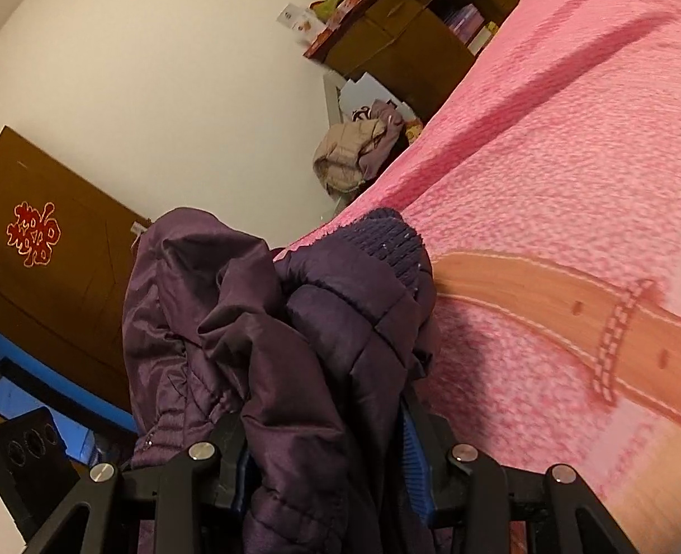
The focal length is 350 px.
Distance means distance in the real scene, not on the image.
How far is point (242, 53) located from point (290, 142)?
0.53m

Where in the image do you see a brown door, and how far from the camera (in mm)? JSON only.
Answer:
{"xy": [42, 270], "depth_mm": 1220}

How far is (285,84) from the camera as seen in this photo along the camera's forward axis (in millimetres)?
1485

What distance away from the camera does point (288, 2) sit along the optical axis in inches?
53.31

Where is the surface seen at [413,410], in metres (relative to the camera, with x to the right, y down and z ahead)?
(0.022, 0.039, 0.096)

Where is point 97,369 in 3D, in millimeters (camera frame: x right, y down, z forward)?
(-1283, 469, 1445)

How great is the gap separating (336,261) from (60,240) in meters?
1.74

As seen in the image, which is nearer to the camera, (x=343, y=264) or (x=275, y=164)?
(x=343, y=264)

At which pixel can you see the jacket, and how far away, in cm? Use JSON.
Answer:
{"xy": [271, 337], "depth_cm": 9.3}

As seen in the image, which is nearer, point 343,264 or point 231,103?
point 343,264

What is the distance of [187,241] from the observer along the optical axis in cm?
12.8

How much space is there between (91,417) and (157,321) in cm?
375.3

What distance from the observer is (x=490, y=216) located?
0.701 ft

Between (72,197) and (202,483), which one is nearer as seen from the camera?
(202,483)

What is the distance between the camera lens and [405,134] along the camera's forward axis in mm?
1372

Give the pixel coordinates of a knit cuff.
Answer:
(391, 242)

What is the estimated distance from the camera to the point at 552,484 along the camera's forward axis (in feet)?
0.20

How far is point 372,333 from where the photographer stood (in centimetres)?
10.5

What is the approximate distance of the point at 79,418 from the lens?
2.58 meters

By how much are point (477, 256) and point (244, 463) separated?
18.3 centimetres
